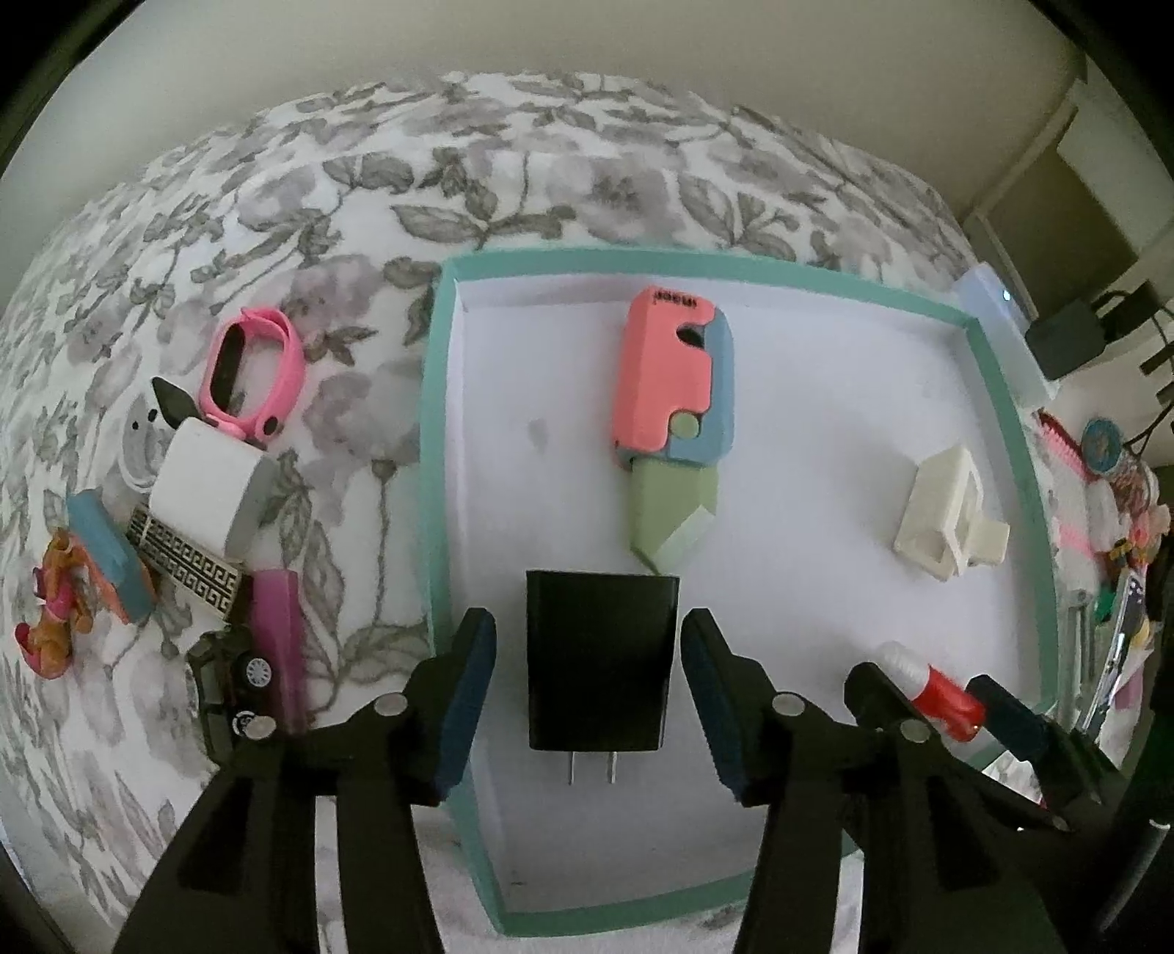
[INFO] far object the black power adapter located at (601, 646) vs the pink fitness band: The pink fitness band
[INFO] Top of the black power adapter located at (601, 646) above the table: 1.4 inches
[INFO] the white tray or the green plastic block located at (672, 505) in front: The green plastic block
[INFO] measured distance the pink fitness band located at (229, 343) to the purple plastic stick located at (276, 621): 5.0 inches
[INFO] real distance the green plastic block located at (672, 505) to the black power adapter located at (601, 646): 2.0 inches
